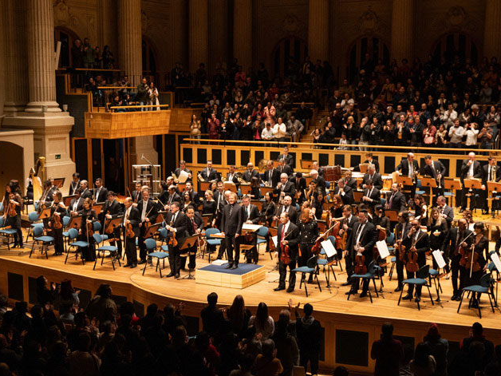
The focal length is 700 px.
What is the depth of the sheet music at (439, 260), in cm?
1256.2
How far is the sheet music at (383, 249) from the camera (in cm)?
1305.5
